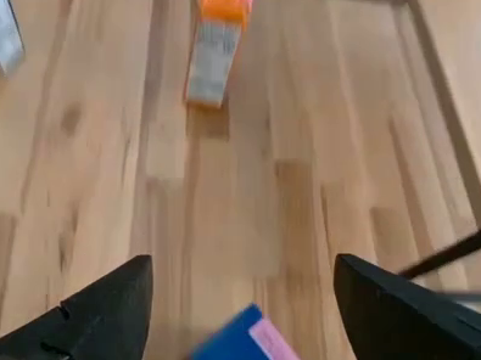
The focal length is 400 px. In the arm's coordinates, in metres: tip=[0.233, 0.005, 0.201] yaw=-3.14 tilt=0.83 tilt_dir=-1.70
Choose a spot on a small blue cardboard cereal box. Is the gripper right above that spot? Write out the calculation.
Small blue cardboard cereal box: pixel (245, 358)
Where the gripper would land: (183, 351)
Gap right in the image: about 0.020 m
Gap up in the image: about -0.014 m
Image right, in the arm's axes = (cos(yaw), sin(yaw)) = (cos(-3.14), sin(-3.14)) = (-1.000, -0.002)
Image up, in the arm's axes = (-sin(yaw), cos(yaw)) = (0.002, -1.000)
Move = gap right * image right + gap up * image up = 0.020 * (-1.000, -0.002) + (-0.014) * (0.002, -1.000) = (-0.020, 0.014) m
New position = tip + move = (0.233, 0.005) + (-0.020, 0.014) = (0.213, 0.019) m
Distance to move = sqrt((-0.020)^2 + 0.014^2) = 0.024 m
Lined up (within 0.02 m)? 0.024 >= 0.02, so no
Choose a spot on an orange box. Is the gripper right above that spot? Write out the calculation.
Orange box: pixel (218, 13)
Where the gripper would land: (183, 351)
Gap right in the image: about 0.008 m
Gap up in the image: about 0.234 m
Image right, in the arm's axes = (cos(yaw), sin(yaw)) = (cos(-3.14), sin(-3.14)) = (-1.000, -0.002)
Image up, in the arm's axes = (-sin(yaw), cos(yaw)) = (0.002, -1.000)
Move = gap right * image right + gap up * image up = 0.008 * (-1.000, -0.002) + 0.234 * (0.002, -1.000) = (-0.008, -0.234) m
New position = tip + move = (0.233, 0.005) + (-0.008, -0.234) = (0.225, -0.229) m
Distance to move = sqrt((-0.008)^2 + (-0.234)^2) = 0.234 m
Lined up (within 0.02 m)? 0.234 >= 0.02, so no
